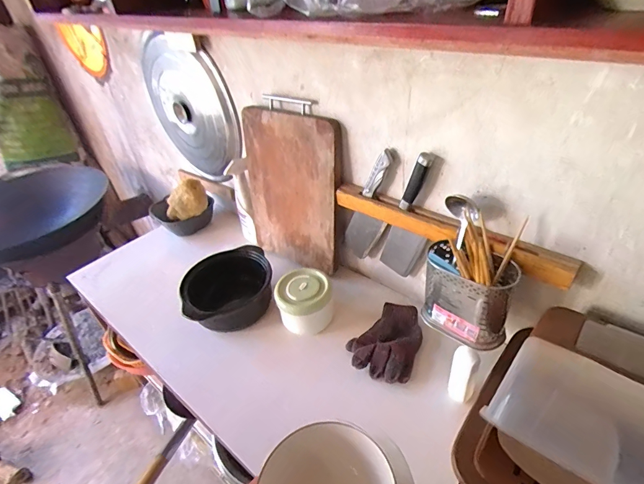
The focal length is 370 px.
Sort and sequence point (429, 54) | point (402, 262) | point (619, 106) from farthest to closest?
1. point (402, 262)
2. point (429, 54)
3. point (619, 106)

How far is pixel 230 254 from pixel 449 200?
559 mm

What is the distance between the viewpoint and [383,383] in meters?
0.714

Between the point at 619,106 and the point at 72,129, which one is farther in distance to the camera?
the point at 72,129

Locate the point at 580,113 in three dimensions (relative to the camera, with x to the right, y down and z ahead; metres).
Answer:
(0.346, -0.172, 0.491)

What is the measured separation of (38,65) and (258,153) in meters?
1.422

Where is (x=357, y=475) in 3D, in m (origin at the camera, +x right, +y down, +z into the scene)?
(0.037, 0.237, 0.372)

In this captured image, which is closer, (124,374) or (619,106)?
(619,106)

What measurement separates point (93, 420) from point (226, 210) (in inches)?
43.00

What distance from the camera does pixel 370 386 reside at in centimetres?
72.3

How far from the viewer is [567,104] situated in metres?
0.496

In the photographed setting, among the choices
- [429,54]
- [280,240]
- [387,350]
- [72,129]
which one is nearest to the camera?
[429,54]

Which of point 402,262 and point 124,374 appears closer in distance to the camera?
point 402,262

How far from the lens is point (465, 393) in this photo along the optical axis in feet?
2.142

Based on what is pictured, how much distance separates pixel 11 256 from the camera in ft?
4.282

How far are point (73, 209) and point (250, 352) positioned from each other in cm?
122.7

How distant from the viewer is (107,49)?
1.203 m

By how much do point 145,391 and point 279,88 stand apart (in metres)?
1.082

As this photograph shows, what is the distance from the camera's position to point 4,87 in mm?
1779

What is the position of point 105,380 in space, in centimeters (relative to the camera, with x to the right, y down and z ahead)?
(-95.0, 60.6, 163.6)

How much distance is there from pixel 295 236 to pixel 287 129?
11.18 inches

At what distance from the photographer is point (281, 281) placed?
2.775ft

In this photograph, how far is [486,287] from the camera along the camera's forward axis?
59.3cm
